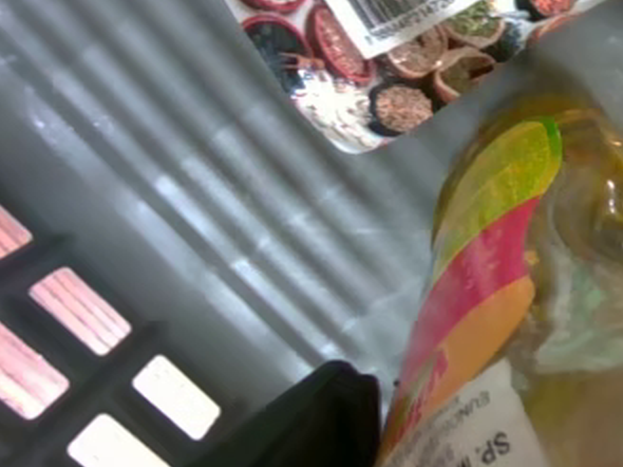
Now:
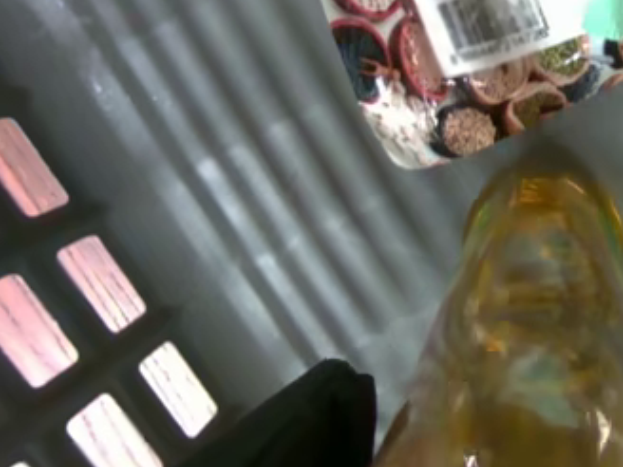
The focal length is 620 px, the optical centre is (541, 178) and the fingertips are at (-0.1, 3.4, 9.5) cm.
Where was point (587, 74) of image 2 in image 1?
[507, 32]
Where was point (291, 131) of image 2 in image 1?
[236, 136]
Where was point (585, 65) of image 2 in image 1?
[501, 23]
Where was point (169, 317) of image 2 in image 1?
[156, 332]
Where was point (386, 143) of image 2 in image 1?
[327, 132]
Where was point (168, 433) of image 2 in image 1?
[171, 439]
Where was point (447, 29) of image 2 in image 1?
[354, 11]
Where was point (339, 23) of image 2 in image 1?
[249, 22]
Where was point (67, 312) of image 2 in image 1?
[50, 344]
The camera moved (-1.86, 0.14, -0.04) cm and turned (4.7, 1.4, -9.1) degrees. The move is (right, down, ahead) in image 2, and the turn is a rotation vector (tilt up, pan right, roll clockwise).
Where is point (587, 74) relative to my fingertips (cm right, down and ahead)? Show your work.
Match in image 1: (507, 32)
Lens distortion: small
Without the rotation = (507, 32) rotated by (-4.7, -1.4, 9.1) degrees = (512, 80)
Parallax in x = 512 - 587 = -75 px
Pixels from centre = 512 - 541 = -29 px
Depth = (focal length * move right - pixels from centre * move ahead) / parallax = (620 * (-1.86) - (-29) * (-0.04)) / (-75) = (-1153.2 - 1.16) / (-75) = -1154.36 / (-75) = 15.4 cm
Right of the camera = (x - centre x) * depth / focal length = (587 - 541) * 15.4 / 620 = 1.1 cm
Down from the camera = (y - centre y) * depth / focal length = (74 - 178) * 15.4 / 620 = -2.6 cm
From the fingertips = (right, down, depth) - fingertips = (1.1, -2.6, 15.4) - (-0.1, 3.4, 9.5) = (1.2, -6.0, 5.9) cm
Between the fingers? no
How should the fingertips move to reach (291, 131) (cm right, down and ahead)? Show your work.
Match in image 1: (236, 136)
Lens distortion: small
Without the rotation = (236, 136) rotated by (-4.7, -1.4, 9.1) degrees = (225, 137)
Parallax in x = 225 - 291 = -66 px
Pixels from centre = 225 - 541 = -316 px
Depth = (focal length * move right - pixels from centre * move ahead) / parallax = (620 * (-1.86) - (-316) * (-0.04)) / (-66) = (-1153.2 - 12.64) / (-66) = -1165.84 / (-66) = 17.7 cm
Right of the camera = (x - centre x) * depth / focal length = (291 - 541) * 17.7 / 620 = -7.1 cm
Down from the camera = (y - centre y) * depth / focal length = (131 - 178) * 17.7 / 620 = -1.3 cm
From the fingertips = (right, down, depth) - fingertips = (-7.1, -1.3, 17.7) - (-0.1, 3.4, 9.5) = (-7.0, -4.7, 8.2) cm
Between the fingers? no
